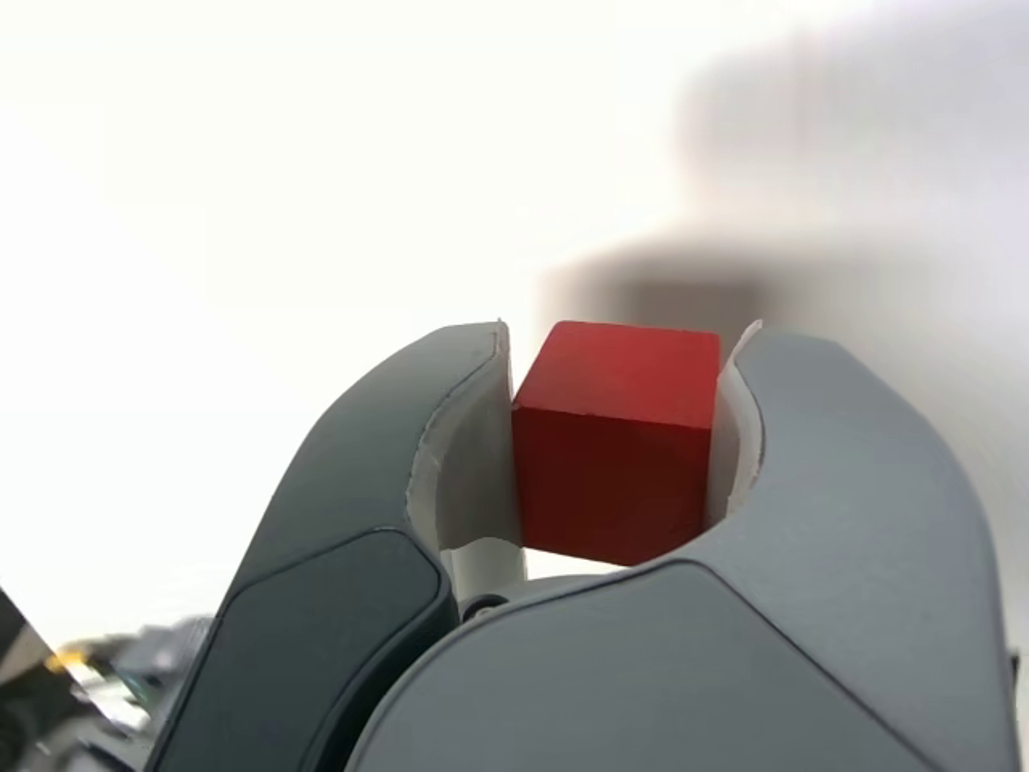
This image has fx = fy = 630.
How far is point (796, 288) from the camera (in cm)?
19.9
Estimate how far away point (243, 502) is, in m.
0.317
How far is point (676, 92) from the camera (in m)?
0.180
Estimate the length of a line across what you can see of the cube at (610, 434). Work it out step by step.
Physical span: about 5.1 cm
Edge pixels: (598, 559), (622, 326)
Span in the image = sqrt((622 - 598)^2 + (559 - 326)^2) = 234 px
